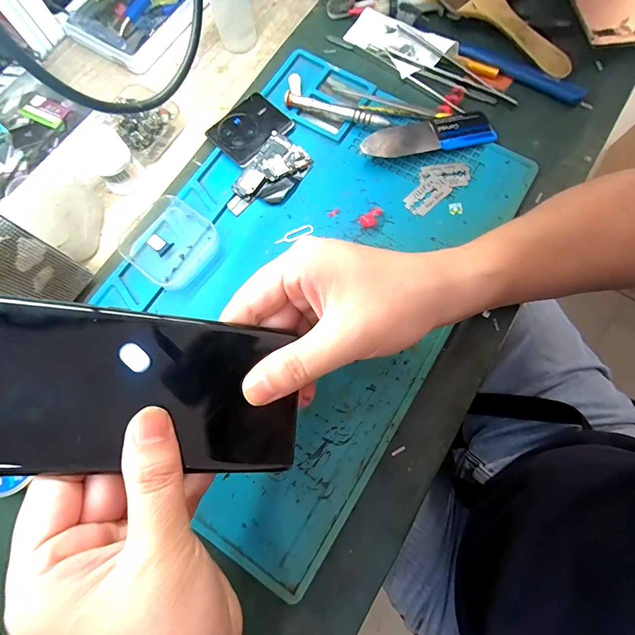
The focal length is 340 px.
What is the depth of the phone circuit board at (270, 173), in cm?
28.5
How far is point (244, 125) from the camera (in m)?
0.295
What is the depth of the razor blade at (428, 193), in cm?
28.1
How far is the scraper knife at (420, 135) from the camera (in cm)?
29.1
